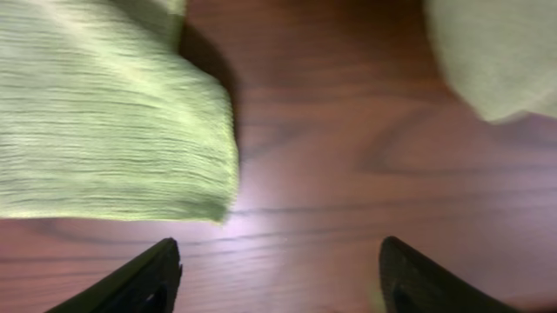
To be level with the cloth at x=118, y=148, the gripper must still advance 9 cm.
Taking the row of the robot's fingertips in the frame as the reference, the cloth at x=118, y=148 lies above it.
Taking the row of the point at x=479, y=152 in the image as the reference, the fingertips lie below it.
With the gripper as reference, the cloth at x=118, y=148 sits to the left.
